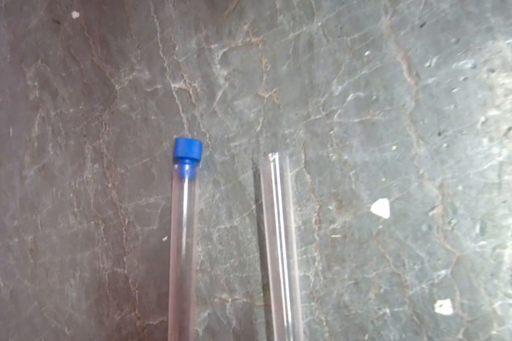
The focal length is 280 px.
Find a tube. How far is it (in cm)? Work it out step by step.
Position in the image: (274, 169)
Edge pixels: (270, 305), (300, 303)
Span in the image = √((300 − 270)² + (305 − 303)²) = 30 px
True span ≈ 1.6 cm
Depth = focal length × true span ÷ span in the image = 280 × 1.6 ÷ 30 = 14.9 cm
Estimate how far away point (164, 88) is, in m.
0.176
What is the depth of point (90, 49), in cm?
19.6
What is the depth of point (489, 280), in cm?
11.9
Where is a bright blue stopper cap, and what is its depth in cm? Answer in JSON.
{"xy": [187, 152], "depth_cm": 15.2}
